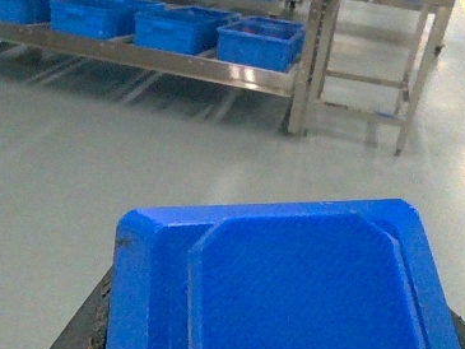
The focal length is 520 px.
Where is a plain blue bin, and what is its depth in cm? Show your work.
Pixel: (278, 330)
Edges: (107, 329), (454, 329)
Size in pixels = 454 - 107 = 347 px
True size ≈ 4.7 cm
Depth = focal length * true size / size in pixels = 520 * 4.7 / 347 = 7.0 cm
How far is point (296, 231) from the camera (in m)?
0.071
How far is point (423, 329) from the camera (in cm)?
6.7
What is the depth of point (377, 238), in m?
0.073
